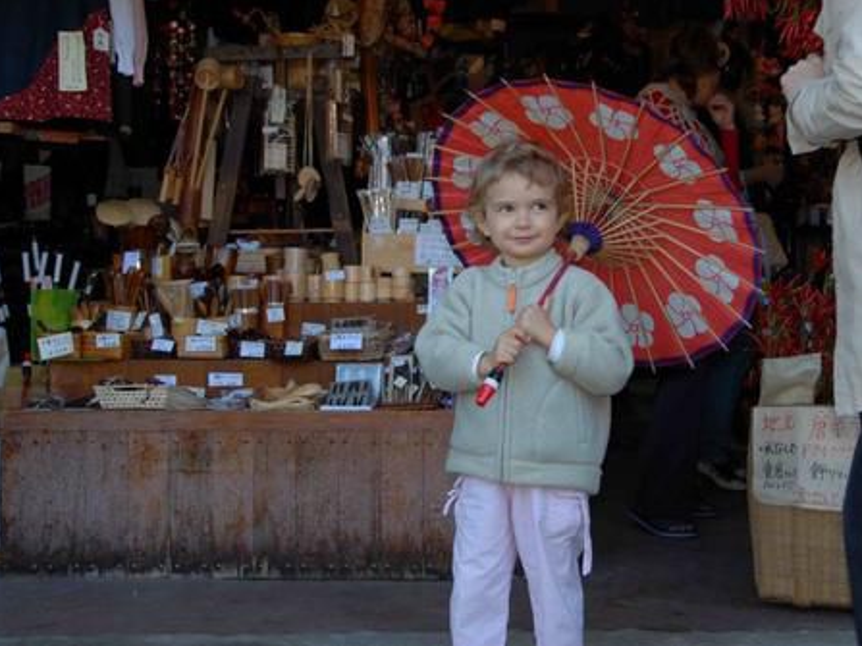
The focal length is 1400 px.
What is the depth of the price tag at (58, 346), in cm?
538.3
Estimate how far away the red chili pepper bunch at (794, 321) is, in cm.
485.2
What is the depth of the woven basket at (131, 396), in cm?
511.7
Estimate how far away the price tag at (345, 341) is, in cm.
531.6
